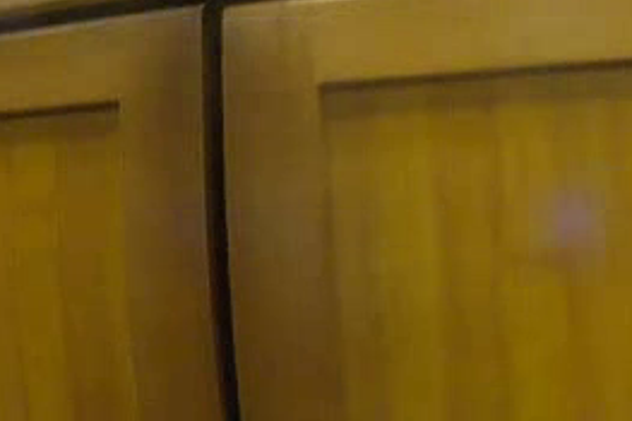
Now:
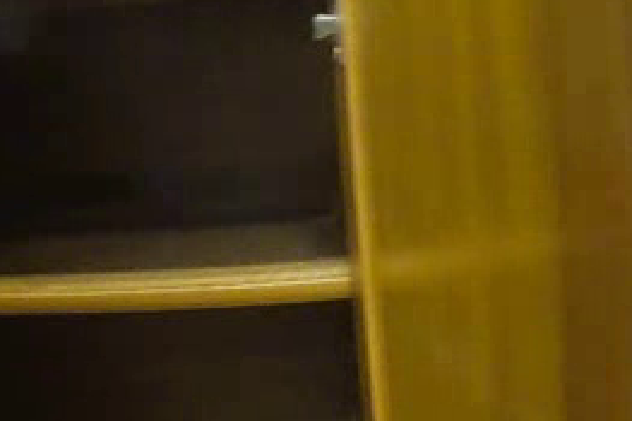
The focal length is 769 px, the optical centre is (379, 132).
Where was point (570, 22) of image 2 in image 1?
moved
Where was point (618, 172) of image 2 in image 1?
moved
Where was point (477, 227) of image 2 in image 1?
moved
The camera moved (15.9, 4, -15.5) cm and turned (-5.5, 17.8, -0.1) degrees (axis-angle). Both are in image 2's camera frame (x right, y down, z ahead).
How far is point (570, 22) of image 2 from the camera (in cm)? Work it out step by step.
Same point in image 1: it moved, so can't triangulate
Depth by eye ≈ 13.9 cm
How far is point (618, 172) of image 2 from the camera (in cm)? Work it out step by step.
Same point in image 1: it moved, so can't triangulate
Depth by eye ≈ 12.4 cm
